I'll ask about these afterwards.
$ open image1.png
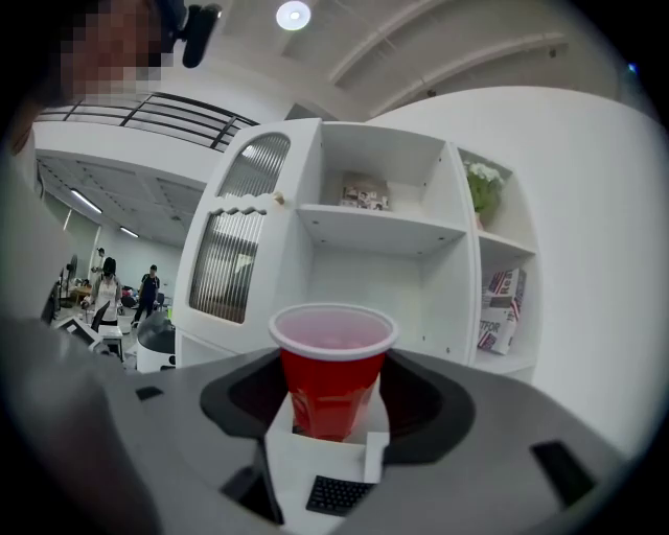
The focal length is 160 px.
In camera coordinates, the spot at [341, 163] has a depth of 54 centimetres.
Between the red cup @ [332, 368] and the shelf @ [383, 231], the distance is 36 centimetres.
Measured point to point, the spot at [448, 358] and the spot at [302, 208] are 48 centimetres apart.
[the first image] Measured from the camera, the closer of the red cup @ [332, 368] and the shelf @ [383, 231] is the red cup.
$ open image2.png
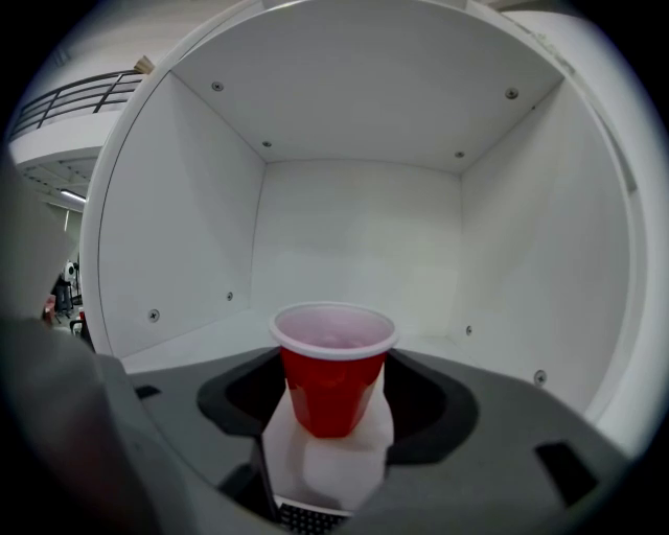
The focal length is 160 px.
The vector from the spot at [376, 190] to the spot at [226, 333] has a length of 33 centimetres.
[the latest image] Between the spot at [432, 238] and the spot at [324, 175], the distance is 22 centimetres.
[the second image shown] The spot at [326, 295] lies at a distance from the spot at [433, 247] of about 20 centimetres.
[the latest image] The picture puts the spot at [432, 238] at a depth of 24 centimetres.
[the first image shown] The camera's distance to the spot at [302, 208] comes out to 32 centimetres.
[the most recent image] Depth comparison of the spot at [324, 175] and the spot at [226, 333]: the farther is the spot at [324, 175].
